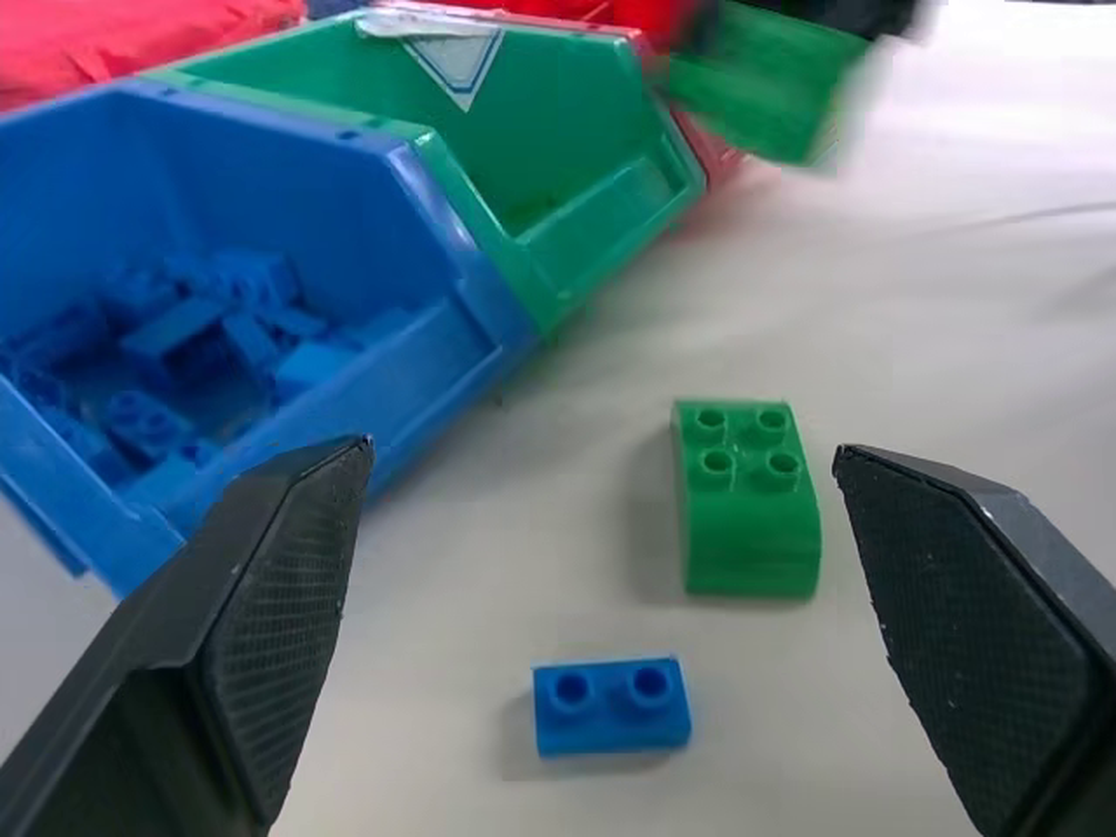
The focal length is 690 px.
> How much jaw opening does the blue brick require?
Approximately 1.8 centimetres
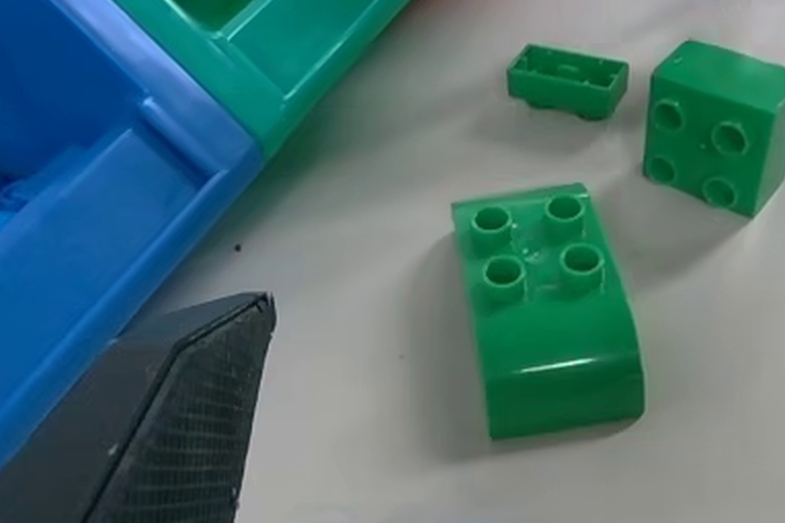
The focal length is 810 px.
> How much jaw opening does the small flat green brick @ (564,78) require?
Approximately 1.8 centimetres
